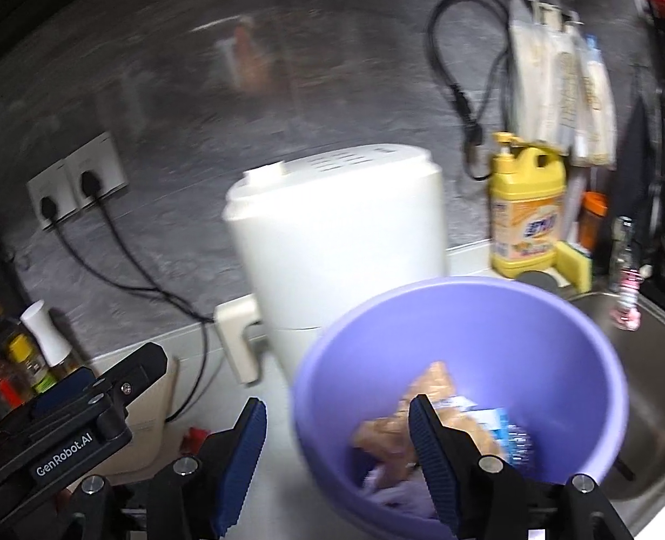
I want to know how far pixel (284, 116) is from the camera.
~0.420 m

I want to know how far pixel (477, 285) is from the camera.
~0.236 m

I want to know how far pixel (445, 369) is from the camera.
~0.256 m

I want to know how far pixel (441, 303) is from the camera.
~0.249 m

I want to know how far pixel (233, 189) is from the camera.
~0.310 m

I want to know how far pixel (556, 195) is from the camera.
~0.454 m

